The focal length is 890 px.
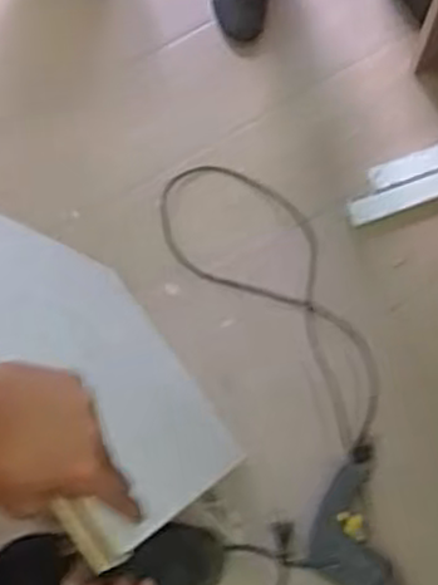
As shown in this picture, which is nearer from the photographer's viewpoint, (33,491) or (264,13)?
(33,491)

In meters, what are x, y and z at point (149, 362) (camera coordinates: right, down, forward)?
(-0.097, 0.098, 1.314)

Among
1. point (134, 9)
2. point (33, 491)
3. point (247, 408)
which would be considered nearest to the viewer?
point (33, 491)

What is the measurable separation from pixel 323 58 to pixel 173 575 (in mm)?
891

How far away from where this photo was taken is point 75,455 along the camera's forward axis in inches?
23.86

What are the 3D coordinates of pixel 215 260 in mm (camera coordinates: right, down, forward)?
(-5, -55, 1508)

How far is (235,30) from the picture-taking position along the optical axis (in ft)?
5.120

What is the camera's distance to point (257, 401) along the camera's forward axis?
1.454m

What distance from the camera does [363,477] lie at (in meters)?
1.415

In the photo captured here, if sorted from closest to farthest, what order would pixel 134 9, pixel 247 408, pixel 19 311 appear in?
pixel 19 311 → pixel 247 408 → pixel 134 9

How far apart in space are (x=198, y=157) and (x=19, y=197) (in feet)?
1.029

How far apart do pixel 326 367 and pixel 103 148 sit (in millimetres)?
544

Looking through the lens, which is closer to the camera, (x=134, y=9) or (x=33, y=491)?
(x=33, y=491)

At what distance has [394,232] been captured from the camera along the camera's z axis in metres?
1.482

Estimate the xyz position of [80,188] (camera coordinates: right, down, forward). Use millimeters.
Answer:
(-235, -180, 1551)

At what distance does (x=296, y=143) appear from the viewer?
1532 millimetres

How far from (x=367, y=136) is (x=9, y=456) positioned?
1.069m

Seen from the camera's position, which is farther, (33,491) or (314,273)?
(314,273)

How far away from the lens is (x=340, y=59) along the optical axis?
154.6 cm

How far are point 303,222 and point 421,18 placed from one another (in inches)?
16.50

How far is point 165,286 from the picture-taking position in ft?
4.931

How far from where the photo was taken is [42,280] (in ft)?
4.307

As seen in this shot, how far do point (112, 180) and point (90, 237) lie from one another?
0.358 ft
